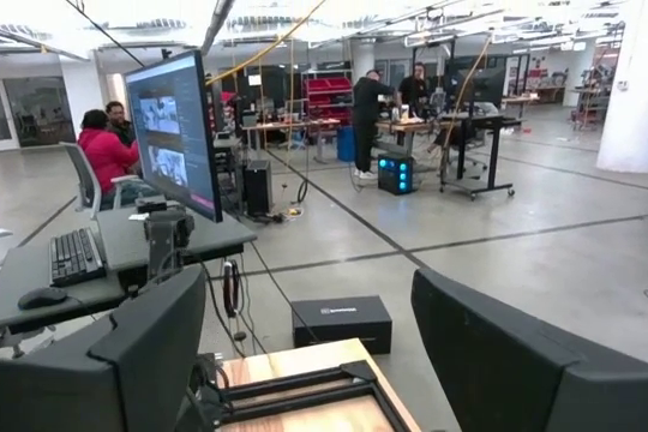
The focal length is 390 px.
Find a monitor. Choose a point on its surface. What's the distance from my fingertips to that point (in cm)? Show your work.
Where the fingertips would meet: at (310, 283), depth ≈ 10.9 cm
Monitor: at (165, 85), depth ≈ 110.5 cm
Ahead = object depth − fingertip depth = 110.5 − 10.9 = 99.6 cm
Right of the fingertips ≈ -31.7 cm
Down from the fingertips ≈ -39.4 cm
Total distance = √(ahead² + right² + down²) = √(99.6² + (-31.7)² + (-39.4)²) = 111.7 cm
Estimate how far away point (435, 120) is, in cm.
499.4
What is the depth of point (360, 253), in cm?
350.3
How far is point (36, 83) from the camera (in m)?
5.378
